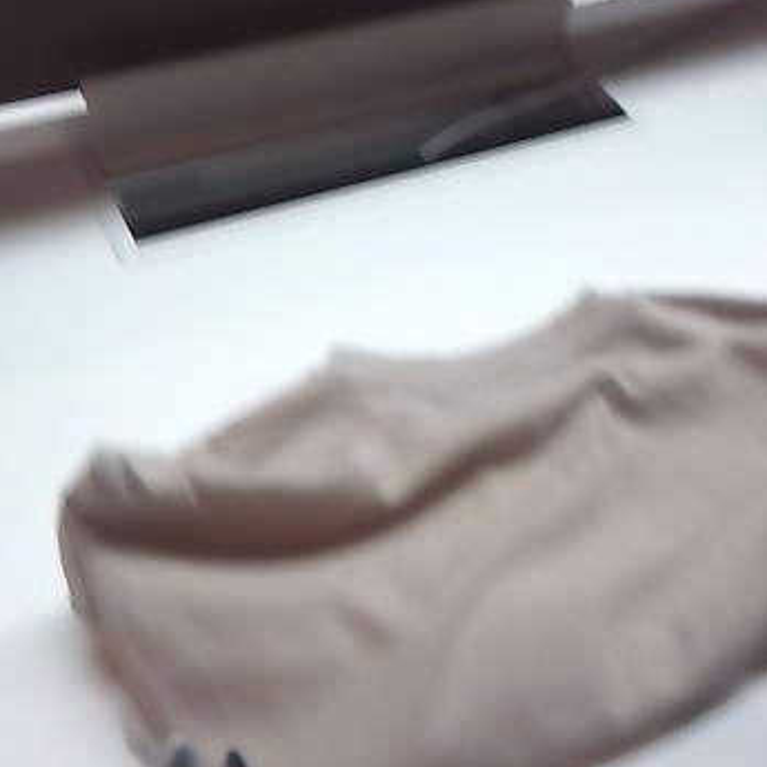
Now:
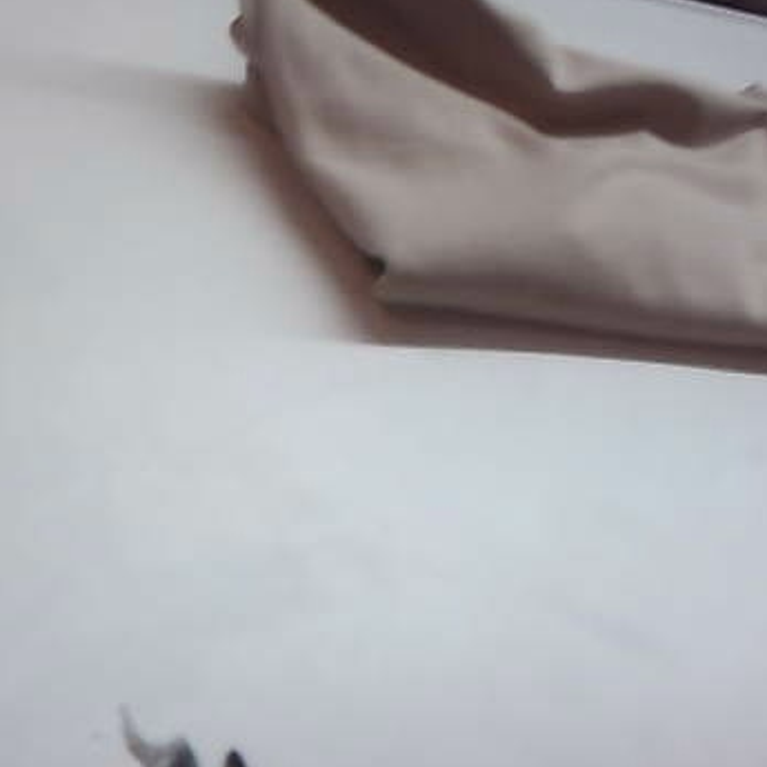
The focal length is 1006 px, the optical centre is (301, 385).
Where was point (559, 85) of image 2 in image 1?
[386, 499]
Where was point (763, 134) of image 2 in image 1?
[599, 400]
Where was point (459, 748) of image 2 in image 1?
out of view
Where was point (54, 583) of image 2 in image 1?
out of view
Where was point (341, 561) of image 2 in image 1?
out of view
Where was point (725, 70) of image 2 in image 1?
[554, 260]
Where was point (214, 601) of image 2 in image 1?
out of view
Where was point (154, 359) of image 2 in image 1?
out of view
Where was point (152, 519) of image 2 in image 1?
out of view
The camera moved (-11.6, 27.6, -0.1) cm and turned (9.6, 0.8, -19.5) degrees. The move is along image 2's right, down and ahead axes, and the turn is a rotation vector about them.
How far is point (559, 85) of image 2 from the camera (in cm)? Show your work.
In image 1: (386, 499)
Lens distortion: small
Corrected for the turn = (386, 499) rotated by (-9.6, -0.8, 19.5) degrees = (301, 692)
Parallax in y = 692 - 85 = 607 px
Pixels from centre = 692 - 385 = 307 px
Depth = (focal length * move down - pixels from centre * move ahead) / parallax = (1006 * 27.6 - 307 * (-0.1)) / 607 = (27765.6 - (-30.7)) / 607 = 27796.3 / 607 = 45.8 cm
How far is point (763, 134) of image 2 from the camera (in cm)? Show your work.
In image 1: (599, 400)
Lens distortion: small
Corrected for the turn = (599, 400) rotated by (-9.6, -0.8, 19.5) degrees = (540, 666)
Parallax in y = 666 - 134 = 532 px
Pixels from centre = 666 - 385 = 281 px
Depth = (focal length * move down - pixels from centre * move ahead) / parallax = (1006 * 27.6 - 281 * (-0.1)) / 532 = (27765.6 - (-28.1)) / 532 = 27793.7 / 532 = 52.2 cm
